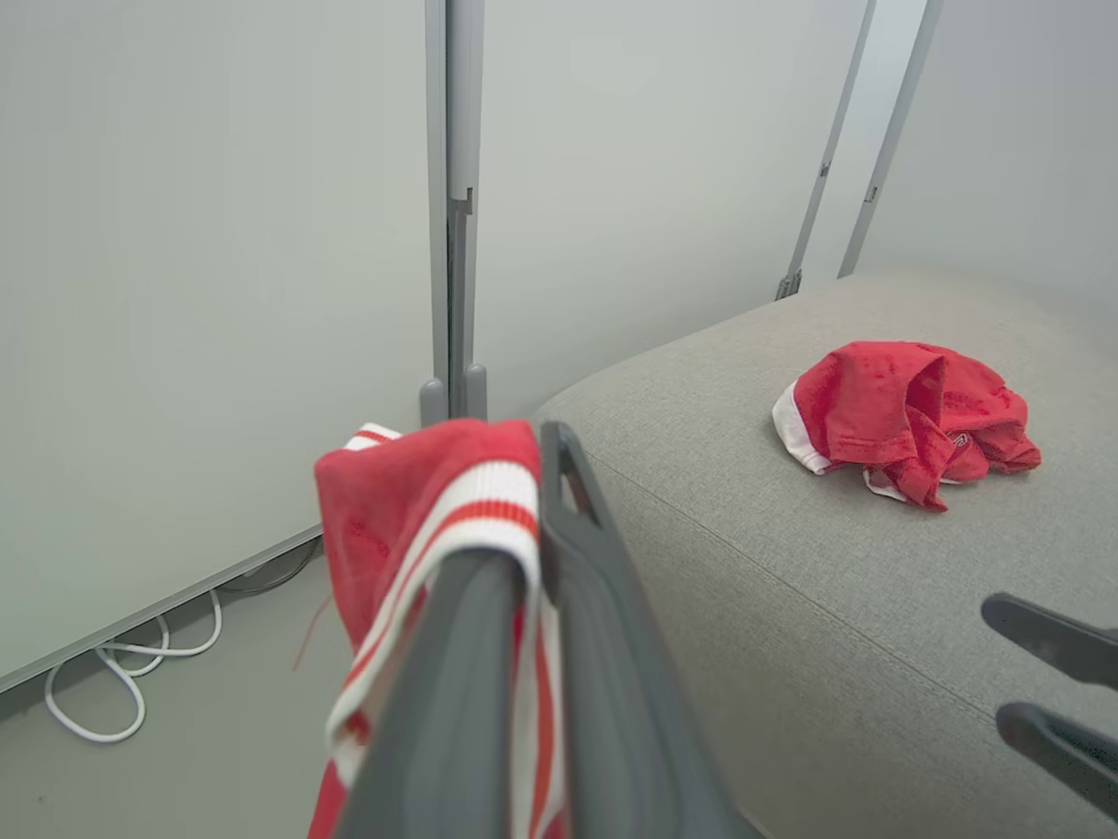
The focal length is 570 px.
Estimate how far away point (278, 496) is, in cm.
72.9
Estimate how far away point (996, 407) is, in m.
0.49
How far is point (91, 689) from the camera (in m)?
0.64
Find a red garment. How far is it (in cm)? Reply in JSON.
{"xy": [912, 411], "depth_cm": 45.7}
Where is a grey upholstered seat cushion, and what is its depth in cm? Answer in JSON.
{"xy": [819, 584], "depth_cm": 40.8}
